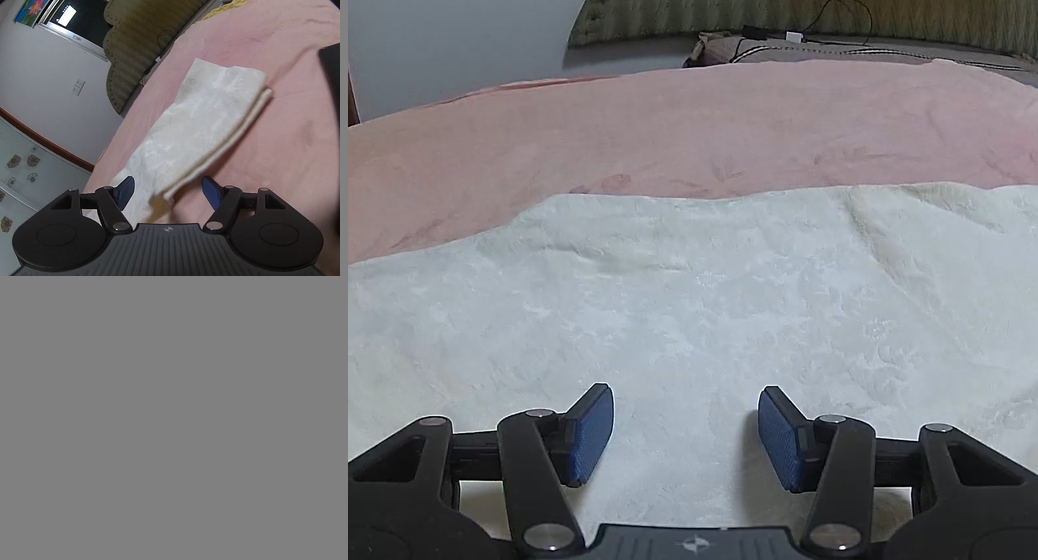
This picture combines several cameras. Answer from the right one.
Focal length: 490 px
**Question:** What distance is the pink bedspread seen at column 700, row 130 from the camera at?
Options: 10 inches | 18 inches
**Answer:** 18 inches

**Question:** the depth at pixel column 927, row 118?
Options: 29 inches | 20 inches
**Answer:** 20 inches

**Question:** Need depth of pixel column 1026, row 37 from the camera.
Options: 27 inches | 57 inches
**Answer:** 57 inches

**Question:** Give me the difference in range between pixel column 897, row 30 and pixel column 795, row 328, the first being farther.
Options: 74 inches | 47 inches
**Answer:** 47 inches

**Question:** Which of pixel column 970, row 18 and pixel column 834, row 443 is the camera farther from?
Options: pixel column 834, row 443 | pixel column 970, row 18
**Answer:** pixel column 970, row 18

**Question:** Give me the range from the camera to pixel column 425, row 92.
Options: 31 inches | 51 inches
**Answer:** 51 inches

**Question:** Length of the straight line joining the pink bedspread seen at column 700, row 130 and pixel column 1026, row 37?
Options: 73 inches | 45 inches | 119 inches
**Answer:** 73 inches

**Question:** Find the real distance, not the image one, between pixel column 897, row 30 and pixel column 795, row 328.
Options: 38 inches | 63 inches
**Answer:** 63 inches

